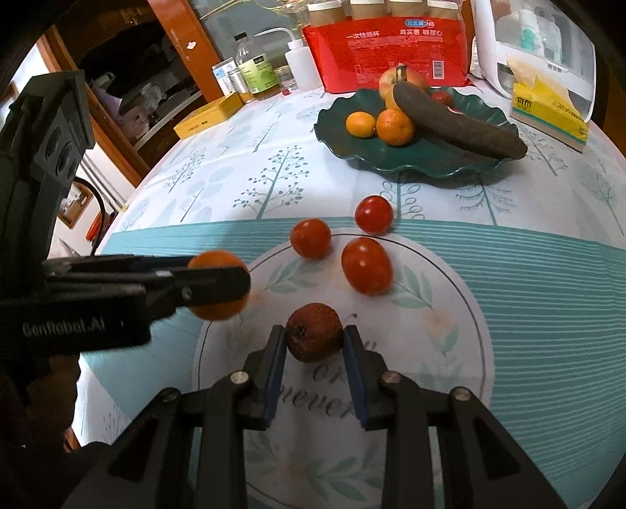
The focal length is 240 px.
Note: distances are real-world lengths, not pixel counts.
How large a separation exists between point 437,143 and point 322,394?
0.250 m

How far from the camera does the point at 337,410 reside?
118mm

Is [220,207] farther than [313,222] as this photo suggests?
Yes

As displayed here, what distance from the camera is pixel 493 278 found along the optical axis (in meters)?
0.127

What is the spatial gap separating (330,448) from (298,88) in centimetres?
60.9

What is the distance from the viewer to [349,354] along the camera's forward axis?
3.94 inches

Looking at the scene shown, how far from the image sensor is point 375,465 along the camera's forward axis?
0.095 m

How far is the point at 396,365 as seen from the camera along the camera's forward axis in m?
0.122

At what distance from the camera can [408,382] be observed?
7.3 centimetres

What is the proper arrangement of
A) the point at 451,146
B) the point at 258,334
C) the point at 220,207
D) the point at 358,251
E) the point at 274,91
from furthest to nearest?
the point at 274,91, the point at 220,207, the point at 451,146, the point at 258,334, the point at 358,251

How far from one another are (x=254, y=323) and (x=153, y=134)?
150.3 cm

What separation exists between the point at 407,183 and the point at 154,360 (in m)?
0.279

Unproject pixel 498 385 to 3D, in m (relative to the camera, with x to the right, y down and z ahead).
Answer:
(0.105, 0.066, 0.094)

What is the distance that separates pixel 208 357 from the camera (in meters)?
0.160

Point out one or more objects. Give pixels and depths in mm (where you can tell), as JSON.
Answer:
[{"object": "red package", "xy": [391, 43]}, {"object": "mat", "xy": [450, 333], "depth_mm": 121}, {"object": "white appliance", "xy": [547, 43]}, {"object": "yellow box", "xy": [209, 115], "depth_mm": 457}, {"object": "dark blackened banana", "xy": [457, 126], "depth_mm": 150}, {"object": "small brown wrinkled fruit", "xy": [314, 332], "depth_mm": 116}]

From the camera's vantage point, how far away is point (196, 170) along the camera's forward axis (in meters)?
0.344

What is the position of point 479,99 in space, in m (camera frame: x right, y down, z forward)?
(0.225, -0.231, 0.202)
